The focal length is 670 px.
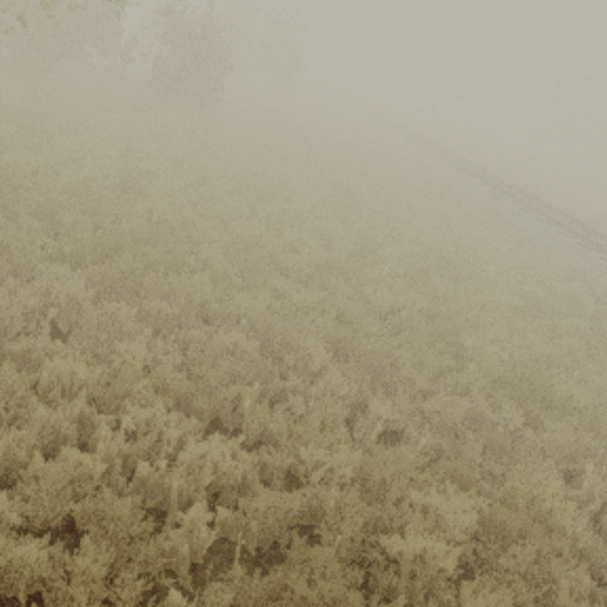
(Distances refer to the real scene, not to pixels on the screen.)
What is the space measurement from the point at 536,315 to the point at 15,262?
921 centimetres

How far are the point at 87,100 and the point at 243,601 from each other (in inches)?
670

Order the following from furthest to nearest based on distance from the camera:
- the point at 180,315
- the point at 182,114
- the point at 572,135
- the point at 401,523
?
the point at 572,135, the point at 182,114, the point at 180,315, the point at 401,523

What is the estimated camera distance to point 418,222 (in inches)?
668

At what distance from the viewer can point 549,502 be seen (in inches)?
271

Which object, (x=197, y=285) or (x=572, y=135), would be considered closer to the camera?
(x=197, y=285)

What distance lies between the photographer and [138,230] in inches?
389

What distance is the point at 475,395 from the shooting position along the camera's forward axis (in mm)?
9102

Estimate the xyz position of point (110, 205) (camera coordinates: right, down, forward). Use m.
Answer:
(-3.13, -1.61, 10.58)

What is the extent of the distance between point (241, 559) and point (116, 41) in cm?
2128

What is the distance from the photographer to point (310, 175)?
59.5ft

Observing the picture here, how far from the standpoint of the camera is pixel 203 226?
11272 millimetres

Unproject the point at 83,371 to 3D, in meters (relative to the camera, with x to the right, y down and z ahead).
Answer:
(-2.08, 0.62, 6.27)

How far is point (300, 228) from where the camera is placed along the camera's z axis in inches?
518

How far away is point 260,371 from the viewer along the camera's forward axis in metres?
7.57

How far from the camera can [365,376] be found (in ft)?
27.5

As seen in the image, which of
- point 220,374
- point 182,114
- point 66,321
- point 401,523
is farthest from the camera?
point 182,114

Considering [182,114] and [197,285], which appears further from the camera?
[182,114]

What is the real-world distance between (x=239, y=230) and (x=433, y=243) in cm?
620

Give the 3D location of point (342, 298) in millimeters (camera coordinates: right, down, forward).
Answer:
(568, -125, 10528)

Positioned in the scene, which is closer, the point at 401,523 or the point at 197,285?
the point at 401,523

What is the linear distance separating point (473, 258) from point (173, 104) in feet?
41.8
